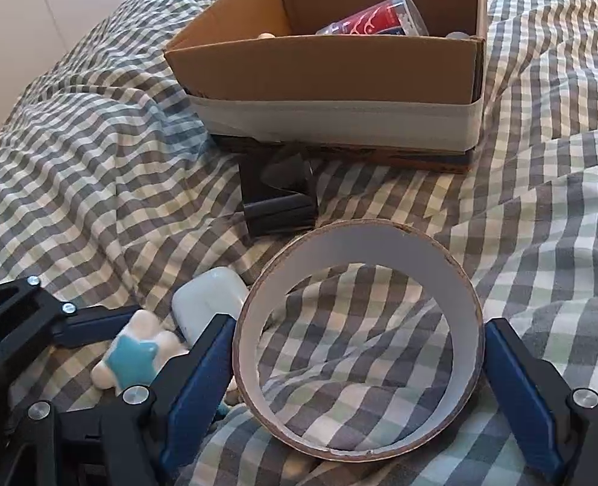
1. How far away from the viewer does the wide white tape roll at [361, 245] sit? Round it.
13 centimetres
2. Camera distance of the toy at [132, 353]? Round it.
17 centimetres
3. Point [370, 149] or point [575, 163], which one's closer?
point [575, 163]
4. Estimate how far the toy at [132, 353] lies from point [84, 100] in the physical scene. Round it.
24 centimetres
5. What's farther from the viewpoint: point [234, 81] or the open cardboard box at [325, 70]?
point [234, 81]
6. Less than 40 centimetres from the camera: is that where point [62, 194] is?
yes
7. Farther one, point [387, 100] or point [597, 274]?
point [387, 100]
